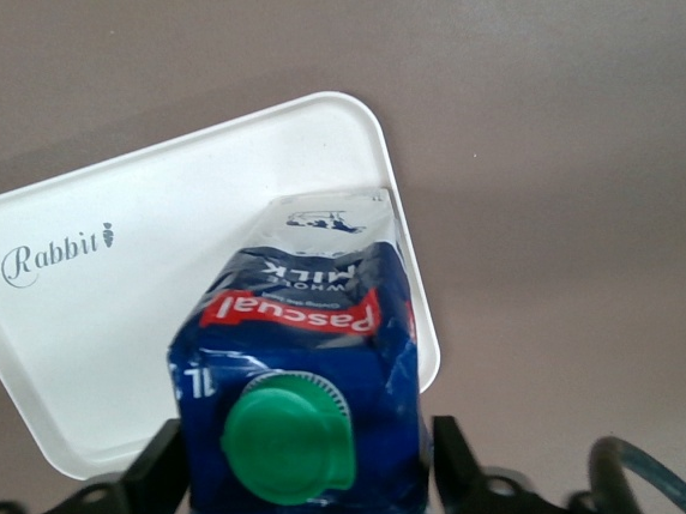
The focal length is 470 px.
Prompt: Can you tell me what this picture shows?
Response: A blue Pascual whole milk carton with a green cap is held between black gripper fingers over a white tray marked "Rabbit" on a brownish-grey surface.

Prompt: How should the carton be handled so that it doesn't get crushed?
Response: Grip its sides gently.

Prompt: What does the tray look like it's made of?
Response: It seems to be made of smooth, hard plastic.

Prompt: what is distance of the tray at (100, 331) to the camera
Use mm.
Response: 325 millimetres

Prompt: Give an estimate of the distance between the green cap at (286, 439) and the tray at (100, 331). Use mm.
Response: 259 millimetres

